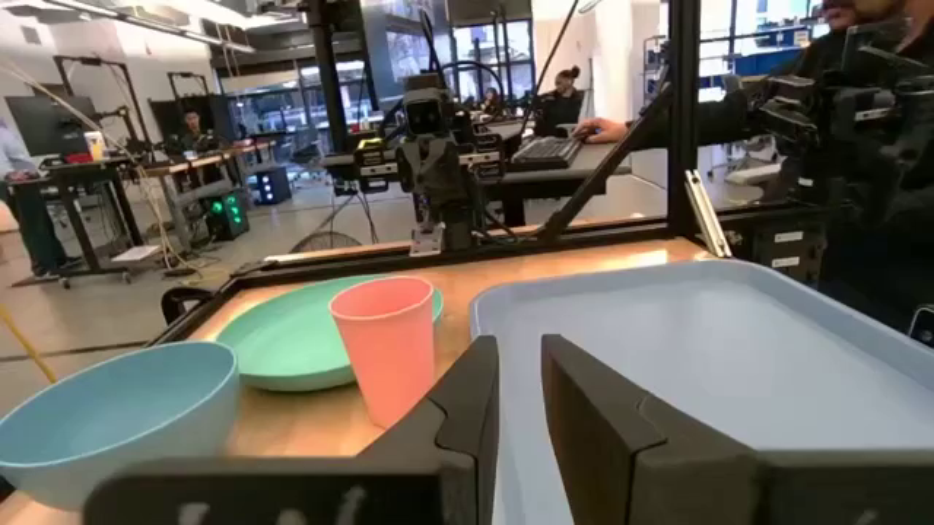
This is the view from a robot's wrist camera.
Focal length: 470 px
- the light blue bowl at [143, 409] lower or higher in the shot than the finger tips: lower
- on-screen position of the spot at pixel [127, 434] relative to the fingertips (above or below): below
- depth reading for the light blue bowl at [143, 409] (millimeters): 387
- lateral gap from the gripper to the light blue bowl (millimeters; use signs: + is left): 282
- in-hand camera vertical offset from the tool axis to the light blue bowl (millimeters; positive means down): 187
